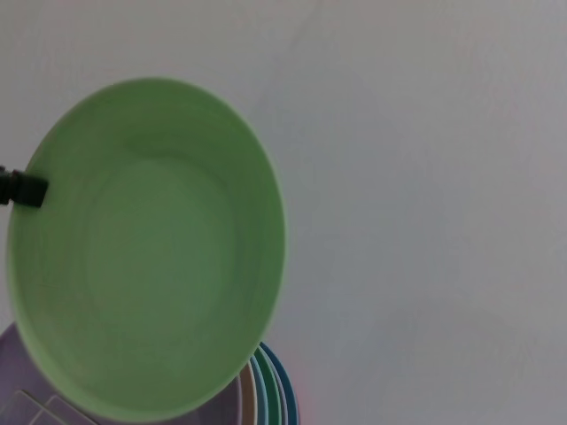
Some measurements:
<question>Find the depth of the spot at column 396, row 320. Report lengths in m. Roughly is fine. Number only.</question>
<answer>0.55</answer>
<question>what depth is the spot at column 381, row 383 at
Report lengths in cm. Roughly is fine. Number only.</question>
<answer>53</answer>
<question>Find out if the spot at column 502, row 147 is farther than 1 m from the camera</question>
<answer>nope</answer>
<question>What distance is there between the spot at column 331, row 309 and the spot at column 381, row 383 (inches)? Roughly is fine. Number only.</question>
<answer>3</answer>
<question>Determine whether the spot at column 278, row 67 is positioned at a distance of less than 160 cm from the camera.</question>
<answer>yep</answer>
